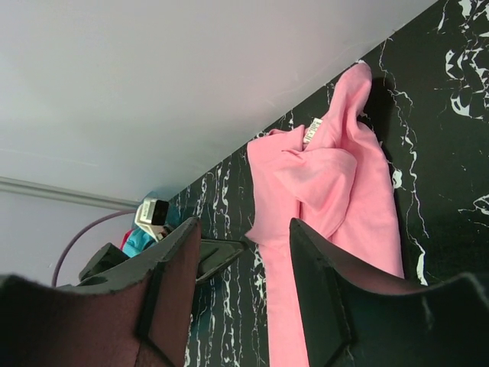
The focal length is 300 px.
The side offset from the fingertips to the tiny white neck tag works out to 9.3 cm right.
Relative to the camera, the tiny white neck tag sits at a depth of 44.6 cm.
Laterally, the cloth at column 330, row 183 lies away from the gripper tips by 9.8 cm right.
